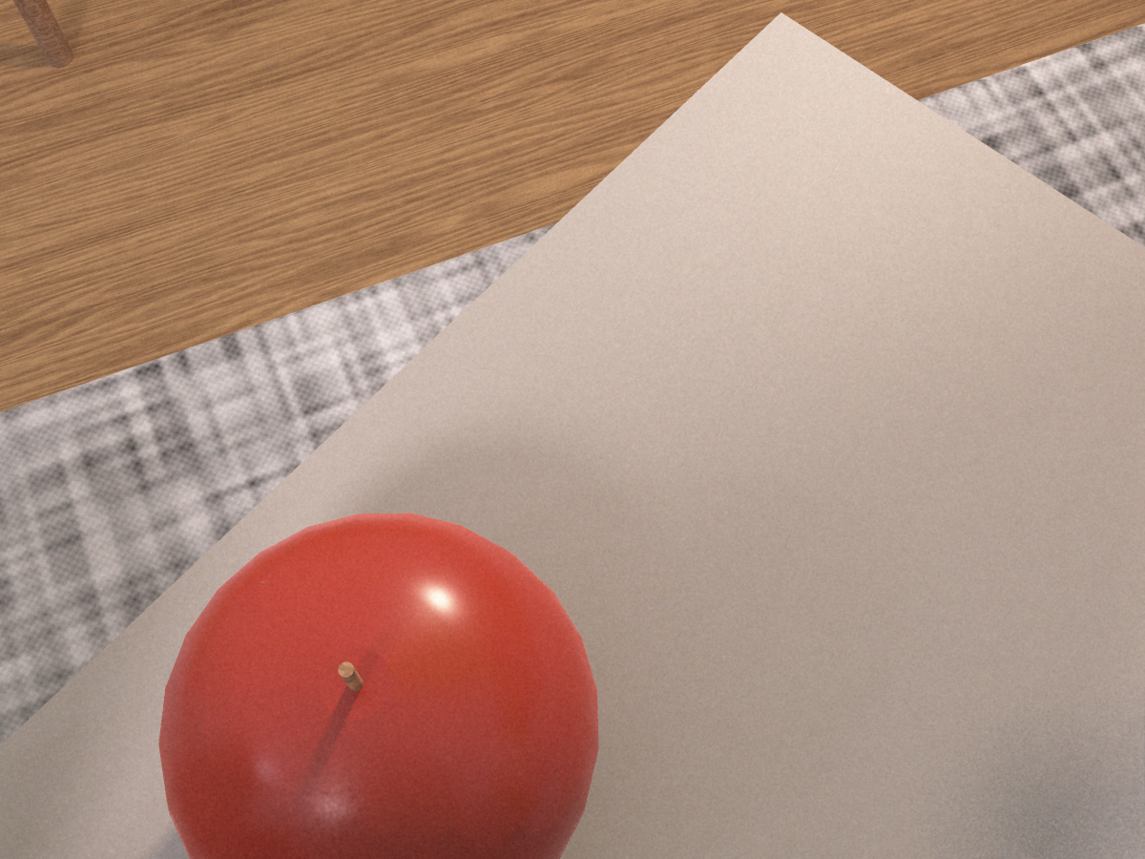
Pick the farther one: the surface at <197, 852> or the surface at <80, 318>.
The surface at <80, 318>.
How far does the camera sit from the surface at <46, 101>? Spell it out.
One thousand two hundred thirty-five millimetres.
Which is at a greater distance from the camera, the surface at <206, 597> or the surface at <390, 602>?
The surface at <206, 597>.
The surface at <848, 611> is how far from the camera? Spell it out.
Two hundred eighty-seven millimetres.
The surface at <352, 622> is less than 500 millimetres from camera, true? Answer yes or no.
Yes.
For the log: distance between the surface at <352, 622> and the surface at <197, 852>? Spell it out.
Forty-nine millimetres.
